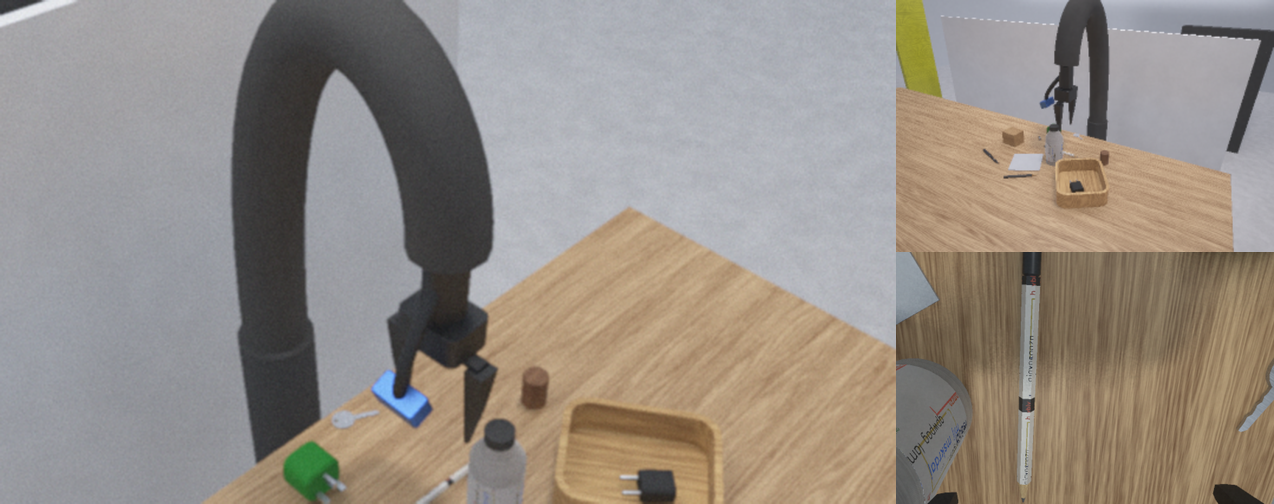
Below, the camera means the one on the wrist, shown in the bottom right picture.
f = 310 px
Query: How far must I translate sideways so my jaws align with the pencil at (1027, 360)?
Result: left: 2.1 cm
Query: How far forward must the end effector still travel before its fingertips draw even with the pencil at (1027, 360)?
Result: about 7.6 cm
